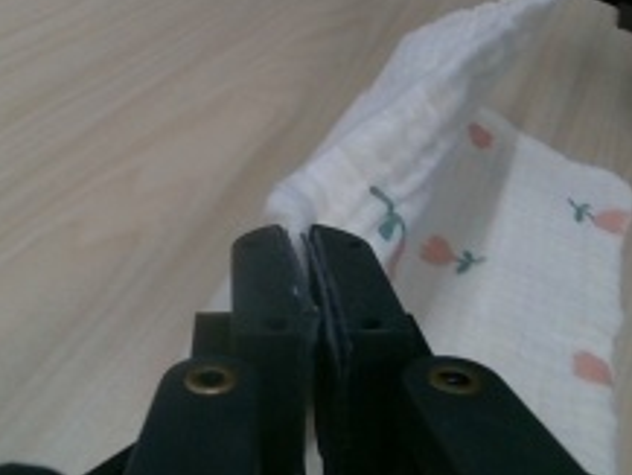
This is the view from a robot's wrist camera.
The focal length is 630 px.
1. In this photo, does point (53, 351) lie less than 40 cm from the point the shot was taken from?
yes
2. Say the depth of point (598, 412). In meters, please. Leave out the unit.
0.242
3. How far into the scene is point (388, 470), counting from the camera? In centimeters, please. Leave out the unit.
7.6
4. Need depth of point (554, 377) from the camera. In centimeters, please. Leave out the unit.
24.7
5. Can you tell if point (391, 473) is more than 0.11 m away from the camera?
no
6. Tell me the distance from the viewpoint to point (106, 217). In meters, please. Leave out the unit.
0.240
